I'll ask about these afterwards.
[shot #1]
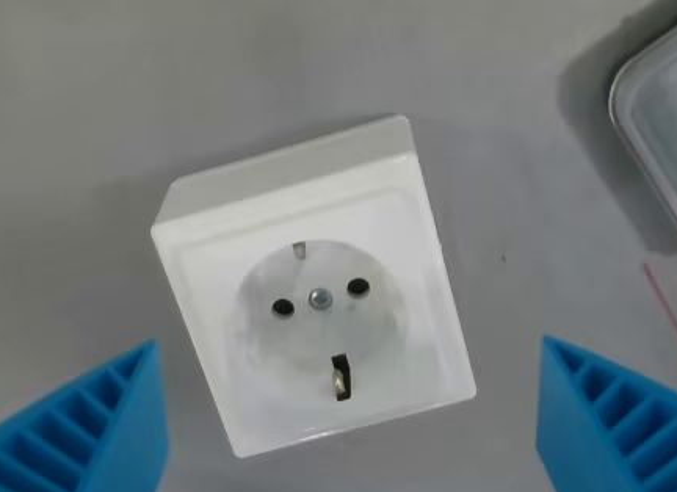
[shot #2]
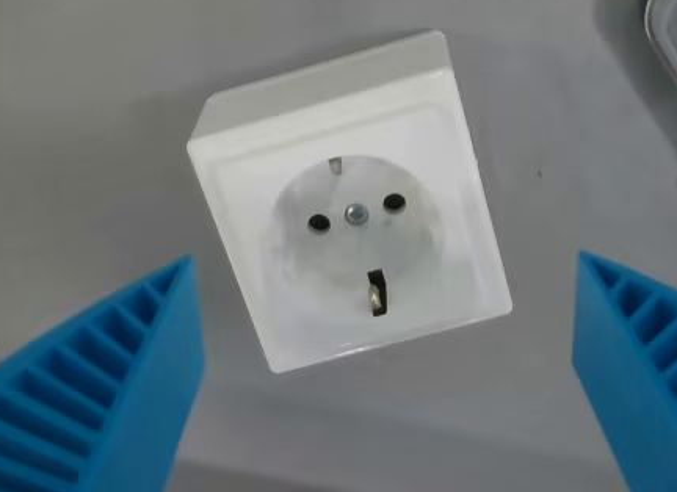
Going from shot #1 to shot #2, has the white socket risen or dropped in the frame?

risen

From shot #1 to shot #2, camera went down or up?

down

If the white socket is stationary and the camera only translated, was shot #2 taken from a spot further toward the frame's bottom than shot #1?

yes

